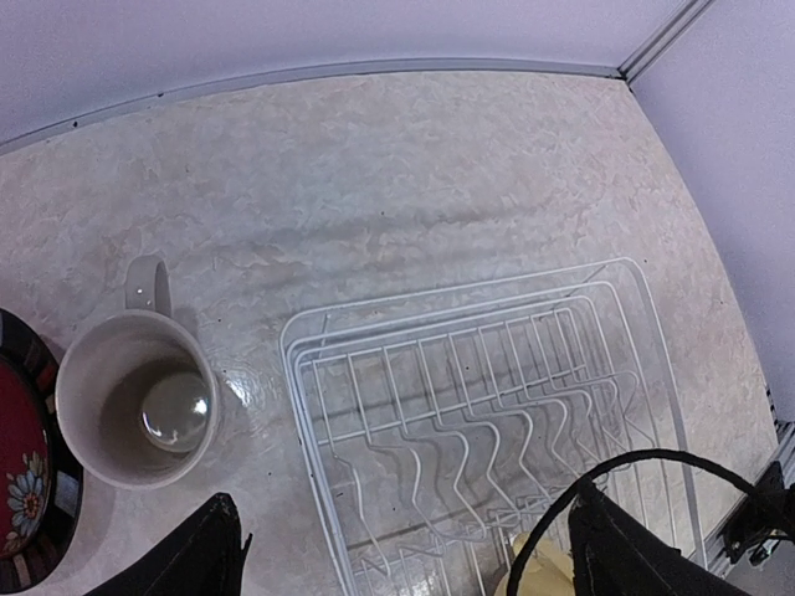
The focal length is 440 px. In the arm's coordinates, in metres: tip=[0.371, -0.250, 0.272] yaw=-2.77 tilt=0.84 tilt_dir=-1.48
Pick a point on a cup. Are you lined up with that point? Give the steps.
Cup: at (137, 385)
Spot straight below the gripper: (307, 468)
Error right in the image ≈ -0.134 m
Error up in the image ≈ 0.055 m
Image right, in the arm's axes = (cos(yaw), sin(yaw)) = (cos(-2.77), sin(-2.77)) = (-0.932, -0.363)
Image up, in the arm's axes = (-sin(yaw), cos(yaw)) = (0.363, -0.932)
Move = error right × image right + error up × image up = -0.134 × (-0.932, -0.363) + 0.055 × (0.363, -0.932) = (0.145, -0.003) m
New position = tip + move = (0.371, -0.250) + (0.145, -0.003) = (0.516, -0.253) m
Distance to move = √(0.145² + (-0.003)²) = 0.145 m
Lined up (within 0.02 m)? 0.145 ≥ 0.02, so no
